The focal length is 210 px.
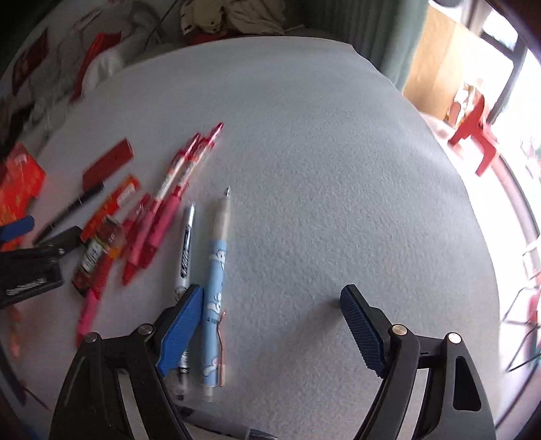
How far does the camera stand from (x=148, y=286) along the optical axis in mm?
120

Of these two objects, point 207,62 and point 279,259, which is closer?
point 279,259

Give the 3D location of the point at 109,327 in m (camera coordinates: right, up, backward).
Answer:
(-0.119, -0.076, -0.103)

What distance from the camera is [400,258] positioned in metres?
0.13

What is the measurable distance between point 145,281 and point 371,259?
0.16 m

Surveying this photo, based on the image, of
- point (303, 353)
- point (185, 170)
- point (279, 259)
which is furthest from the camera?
point (185, 170)

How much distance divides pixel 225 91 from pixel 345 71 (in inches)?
8.23

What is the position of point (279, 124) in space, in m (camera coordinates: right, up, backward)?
(0.009, 0.095, -0.193)

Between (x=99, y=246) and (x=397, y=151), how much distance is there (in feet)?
0.94

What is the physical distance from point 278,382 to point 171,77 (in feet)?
1.42

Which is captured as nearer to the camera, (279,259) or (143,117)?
(279,259)

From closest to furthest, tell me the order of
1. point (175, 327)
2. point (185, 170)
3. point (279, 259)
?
point (175, 327)
point (279, 259)
point (185, 170)

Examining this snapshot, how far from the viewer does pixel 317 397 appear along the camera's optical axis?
3.44 inches

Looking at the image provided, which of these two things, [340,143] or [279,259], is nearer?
[279,259]

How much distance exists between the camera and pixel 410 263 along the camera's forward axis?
12.5cm

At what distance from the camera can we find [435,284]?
0.379 ft

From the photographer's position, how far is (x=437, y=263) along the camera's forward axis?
123 mm

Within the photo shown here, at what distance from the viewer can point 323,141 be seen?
0.18 meters

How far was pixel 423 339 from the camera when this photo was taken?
6.0cm

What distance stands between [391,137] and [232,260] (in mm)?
205

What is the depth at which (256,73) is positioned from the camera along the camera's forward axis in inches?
10.22

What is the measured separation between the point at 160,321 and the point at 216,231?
0.07 m

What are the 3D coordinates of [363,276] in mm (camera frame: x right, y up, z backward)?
(60, -36, -123)
